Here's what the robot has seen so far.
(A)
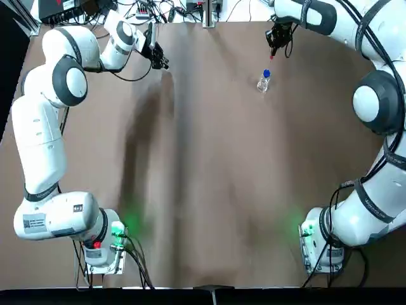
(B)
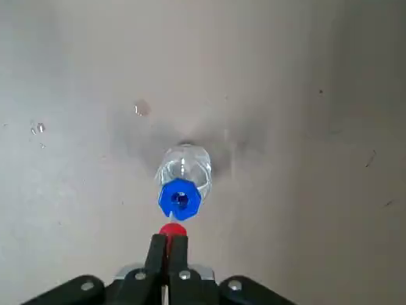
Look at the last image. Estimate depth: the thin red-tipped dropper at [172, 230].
15.9 centimeters
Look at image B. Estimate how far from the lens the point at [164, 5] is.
31.4 centimeters
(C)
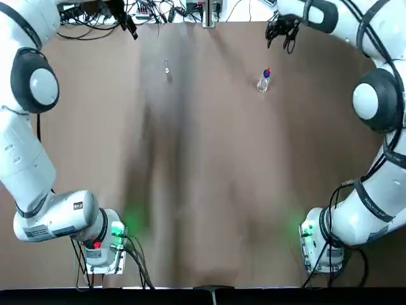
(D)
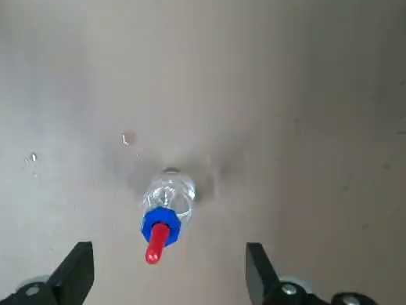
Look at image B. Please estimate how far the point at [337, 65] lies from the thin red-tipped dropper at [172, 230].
26.7 centimeters
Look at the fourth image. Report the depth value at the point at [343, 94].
34.9 centimeters
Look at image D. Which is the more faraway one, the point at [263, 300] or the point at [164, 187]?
the point at [164, 187]
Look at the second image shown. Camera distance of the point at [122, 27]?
32.0 centimeters
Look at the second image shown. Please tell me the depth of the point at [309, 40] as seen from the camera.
32.1 centimeters
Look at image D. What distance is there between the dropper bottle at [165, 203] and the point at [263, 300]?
19.3 centimeters
